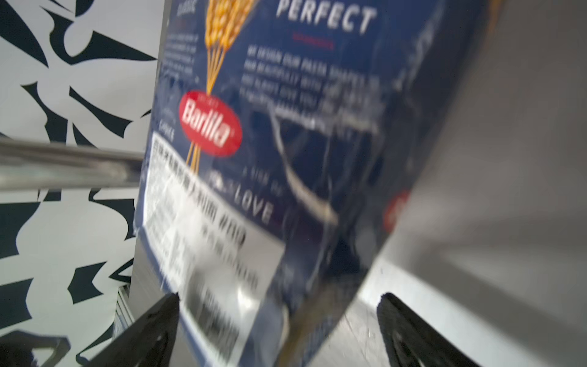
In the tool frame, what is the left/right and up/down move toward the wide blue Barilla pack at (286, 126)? It needs 0.0cm to the right and 7.5cm up.
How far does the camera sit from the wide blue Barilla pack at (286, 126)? Its depth is about 5.9cm.
